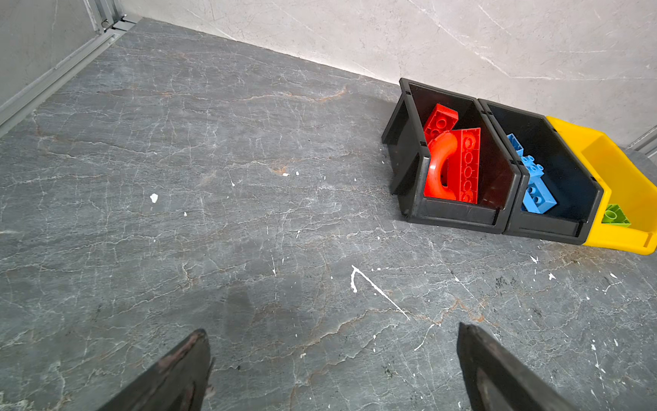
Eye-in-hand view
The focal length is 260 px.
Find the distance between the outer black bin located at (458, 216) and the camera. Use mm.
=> 277 millimeters
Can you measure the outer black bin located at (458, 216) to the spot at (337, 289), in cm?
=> 15 centimeters
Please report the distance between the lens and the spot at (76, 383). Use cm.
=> 17 centimeters
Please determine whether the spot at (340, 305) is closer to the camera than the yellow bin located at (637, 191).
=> yes
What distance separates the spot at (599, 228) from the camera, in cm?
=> 30 centimeters
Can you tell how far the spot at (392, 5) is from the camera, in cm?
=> 43 centimeters
